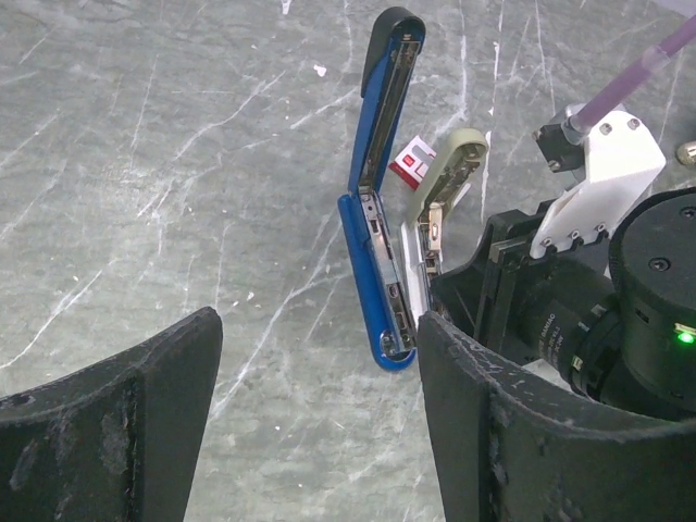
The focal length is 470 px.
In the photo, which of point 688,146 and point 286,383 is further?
point 688,146

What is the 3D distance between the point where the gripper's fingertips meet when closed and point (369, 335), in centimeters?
24.0

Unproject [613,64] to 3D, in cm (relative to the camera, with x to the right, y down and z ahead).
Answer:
(31.3, -23.1, 55.6)

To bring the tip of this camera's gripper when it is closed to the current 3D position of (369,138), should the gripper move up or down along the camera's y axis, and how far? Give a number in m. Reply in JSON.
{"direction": "up", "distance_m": 0.107}

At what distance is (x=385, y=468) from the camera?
0.364 m

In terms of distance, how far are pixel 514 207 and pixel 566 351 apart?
0.250m

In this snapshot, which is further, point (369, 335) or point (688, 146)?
point (688, 146)

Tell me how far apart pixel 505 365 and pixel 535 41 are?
0.536 meters

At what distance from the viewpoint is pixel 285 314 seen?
14.62 inches

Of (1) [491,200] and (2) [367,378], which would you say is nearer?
(2) [367,378]

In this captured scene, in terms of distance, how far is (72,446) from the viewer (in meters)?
0.065

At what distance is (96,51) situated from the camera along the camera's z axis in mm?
380

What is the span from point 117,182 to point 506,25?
1.436ft

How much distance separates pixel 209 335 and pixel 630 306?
144 mm

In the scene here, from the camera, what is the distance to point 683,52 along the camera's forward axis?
0.601m

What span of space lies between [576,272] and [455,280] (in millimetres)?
87

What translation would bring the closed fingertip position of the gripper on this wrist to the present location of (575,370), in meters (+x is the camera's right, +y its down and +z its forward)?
(0.123, 0.036, 0.087)

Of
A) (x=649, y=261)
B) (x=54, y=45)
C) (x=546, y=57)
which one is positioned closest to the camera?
(x=649, y=261)

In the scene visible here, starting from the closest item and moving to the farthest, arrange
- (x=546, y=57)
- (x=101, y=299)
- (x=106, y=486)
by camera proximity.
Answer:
(x=106, y=486)
(x=101, y=299)
(x=546, y=57)

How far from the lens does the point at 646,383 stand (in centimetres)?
18.2

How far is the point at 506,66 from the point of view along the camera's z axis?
50.6cm

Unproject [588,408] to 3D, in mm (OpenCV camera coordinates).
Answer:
(39, 24, 76)

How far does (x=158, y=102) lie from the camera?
384 mm

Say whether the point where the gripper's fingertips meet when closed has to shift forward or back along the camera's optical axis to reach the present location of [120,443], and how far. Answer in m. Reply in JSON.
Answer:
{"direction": "back", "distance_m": 0.070}

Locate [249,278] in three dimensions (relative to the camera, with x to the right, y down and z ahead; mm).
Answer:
(-78, 14, 370)

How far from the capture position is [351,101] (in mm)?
438

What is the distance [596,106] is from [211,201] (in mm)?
278
